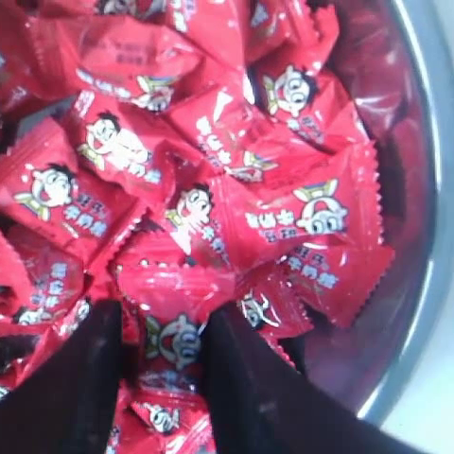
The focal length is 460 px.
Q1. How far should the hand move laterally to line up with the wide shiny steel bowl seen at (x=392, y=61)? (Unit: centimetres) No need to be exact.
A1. Something like 5 centimetres to the right.

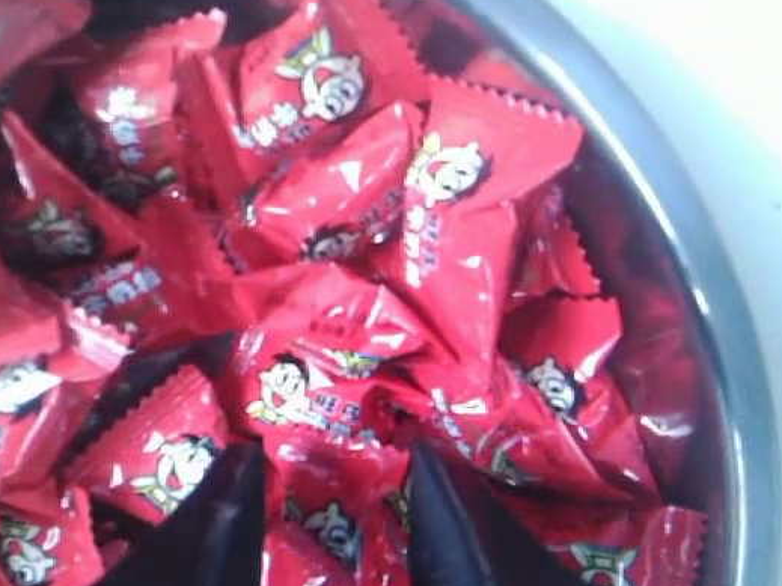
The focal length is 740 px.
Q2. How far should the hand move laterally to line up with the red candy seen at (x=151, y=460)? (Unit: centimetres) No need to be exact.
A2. Something like 3 centimetres to the left.

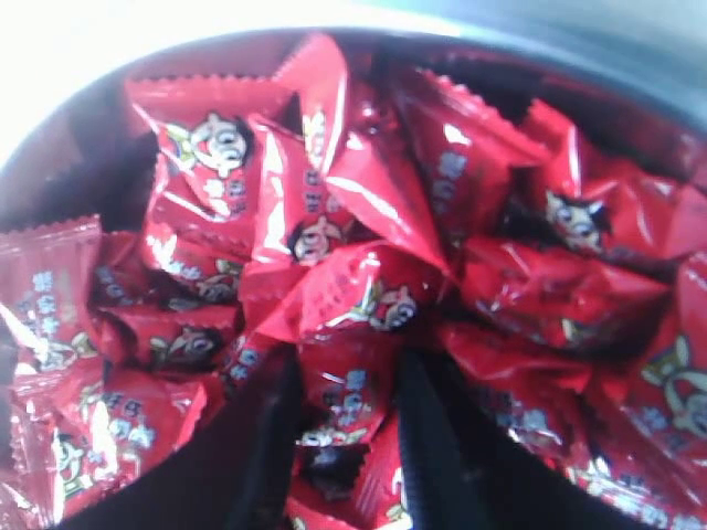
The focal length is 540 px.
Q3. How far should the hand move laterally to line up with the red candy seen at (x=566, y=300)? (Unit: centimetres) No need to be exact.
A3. Something like 4 centimetres to the right.

